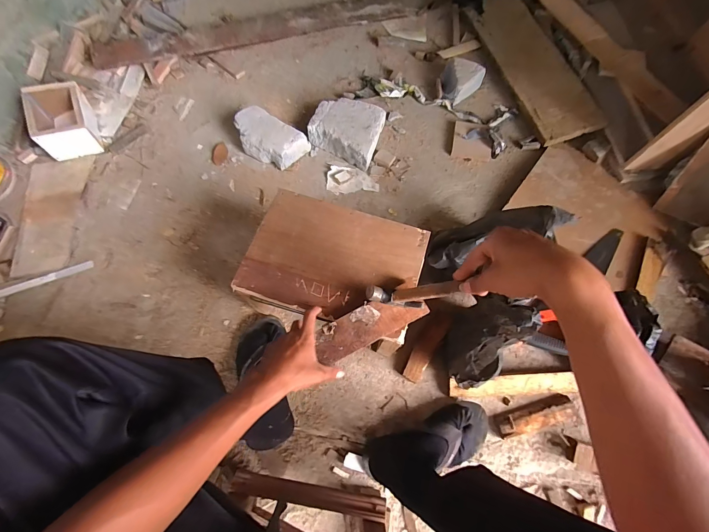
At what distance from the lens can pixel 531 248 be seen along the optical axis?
30.2 cm

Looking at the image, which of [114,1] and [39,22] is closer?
[39,22]

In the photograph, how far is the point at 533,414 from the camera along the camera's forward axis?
2.303ft

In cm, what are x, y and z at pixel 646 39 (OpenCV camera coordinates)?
(102.5, -79.3, 114.0)

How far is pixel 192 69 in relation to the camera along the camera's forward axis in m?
1.09

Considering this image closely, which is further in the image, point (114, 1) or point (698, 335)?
point (114, 1)

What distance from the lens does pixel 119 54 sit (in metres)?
1.07

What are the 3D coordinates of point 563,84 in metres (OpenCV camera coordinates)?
(0.641, -0.558, 0.998)

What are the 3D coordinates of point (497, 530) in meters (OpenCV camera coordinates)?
(0.197, 0.365, 0.448)

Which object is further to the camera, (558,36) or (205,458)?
(558,36)

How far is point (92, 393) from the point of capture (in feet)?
1.13

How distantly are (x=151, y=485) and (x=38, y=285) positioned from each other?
2.622 ft

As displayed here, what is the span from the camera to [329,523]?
26.20 inches

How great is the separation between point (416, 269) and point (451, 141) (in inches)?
22.39

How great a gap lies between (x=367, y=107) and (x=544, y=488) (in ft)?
3.41

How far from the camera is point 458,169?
3.137ft

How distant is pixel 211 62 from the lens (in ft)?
3.59

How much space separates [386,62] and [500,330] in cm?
97.7

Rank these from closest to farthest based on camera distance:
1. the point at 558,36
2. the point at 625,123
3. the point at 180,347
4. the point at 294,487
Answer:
the point at 294,487 → the point at 180,347 → the point at 625,123 → the point at 558,36

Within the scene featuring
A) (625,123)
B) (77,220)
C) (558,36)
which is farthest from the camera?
(558,36)

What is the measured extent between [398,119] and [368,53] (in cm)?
31.9

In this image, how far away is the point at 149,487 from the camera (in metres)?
0.30

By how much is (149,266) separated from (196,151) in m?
0.38
